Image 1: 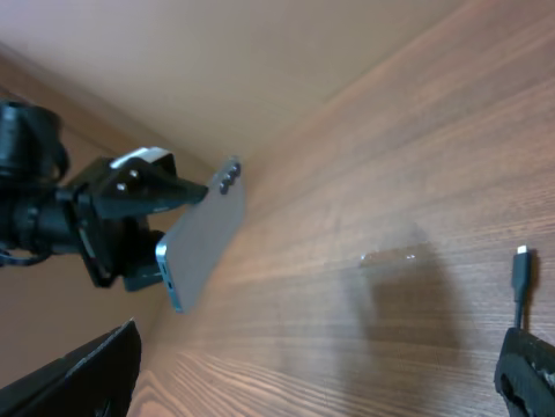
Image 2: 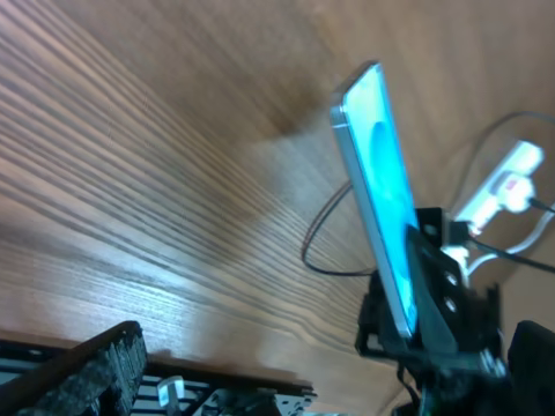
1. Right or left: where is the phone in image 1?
left
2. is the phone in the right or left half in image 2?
right
